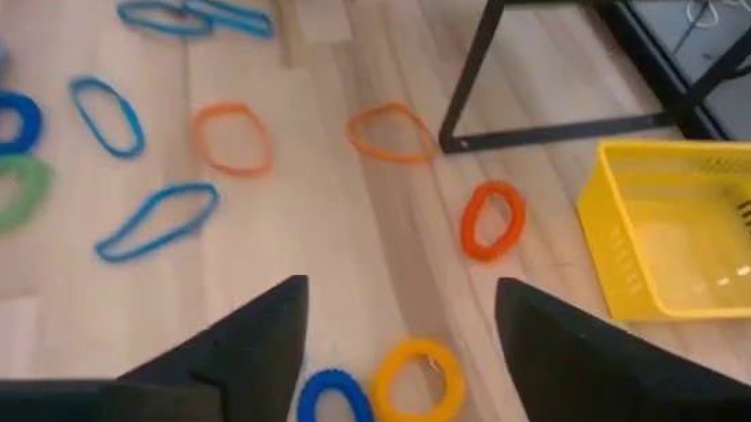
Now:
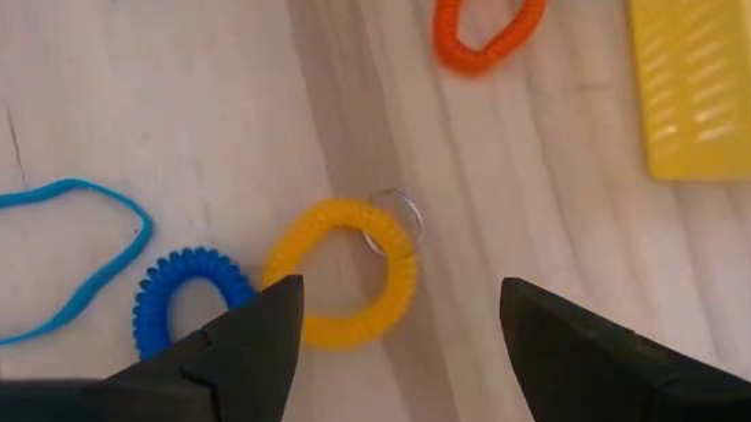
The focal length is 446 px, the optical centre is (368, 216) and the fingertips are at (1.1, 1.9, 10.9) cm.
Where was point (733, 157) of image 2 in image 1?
[644, 304]
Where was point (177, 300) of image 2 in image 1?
[320, 402]
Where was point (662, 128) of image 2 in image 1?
[610, 287]
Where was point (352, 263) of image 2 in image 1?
[423, 377]
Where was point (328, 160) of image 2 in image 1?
[403, 313]
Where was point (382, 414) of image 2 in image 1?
out of view
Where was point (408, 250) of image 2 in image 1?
[458, 368]
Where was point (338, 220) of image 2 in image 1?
[414, 352]
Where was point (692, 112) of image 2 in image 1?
[622, 277]
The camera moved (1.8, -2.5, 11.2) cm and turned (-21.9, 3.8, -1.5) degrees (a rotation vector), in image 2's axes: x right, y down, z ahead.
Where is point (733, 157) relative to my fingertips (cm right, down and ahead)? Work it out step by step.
Same point in image 1: (644, 304)
Lens distortion: small
With the camera's turn undone = (644, 304) rotated by (21.9, -3.8, 1.5) degrees = (603, 138)
Shift in x = 603 - 733 = -130 px
Pixels from centre = 603 - 368 = 235 px
Depth = (focal length * move right - pixels from centre * move ahead) / shift = (446 * 1.8 - 235 * 11.2) / (-130) = (802.8 - 2632) / (-130) = -1829.2 / (-130) = 14.1 cm
Right of the camera ~ 11.7 cm
Down from the camera ~ -1.9 cm
From the fingertips = (right, down, depth) - fingertips = (11.7, -1.9, 14.1) - (1.1, 1.9, 10.9) = (10.6, -3.8, 3.2) cm
Would the fingertips close on that exact spot? no
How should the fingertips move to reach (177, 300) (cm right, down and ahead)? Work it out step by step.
Same point in image 1: (320, 402)
Lens distortion: small
With the camera's turn undone = (320, 402) rotated by (21.9, -3.8, 1.5) degrees = (292, 221)
Shift in x = 292 - 177 = 115 px
Pixels from centre = 292 - 368 = -76 px
Depth = (focal length * move right - pixels from centre * move ahead) / shift = (446 * 1.8 - (-76) * 11.2) / 115 = (802.8 - (-851.2)) / 115 = 1654 / 115 = 14.4 cm
Right of the camera = (x - centre x) * depth / focal length = (177 - 368) * 14.4 / 446 = -6.2 cm
Down from the camera = (y - centre y) * depth / focal length = (300 - 216) * 14.4 / 446 = 2.7 cm
From the fingertips = (right, down, depth) - fingertips = (-6.2, 2.7, 14.4) - (1.1, 1.9, 10.9) = (-7.3, 0.8, 3.5) cm
Would the fingertips close on that exact spot? no
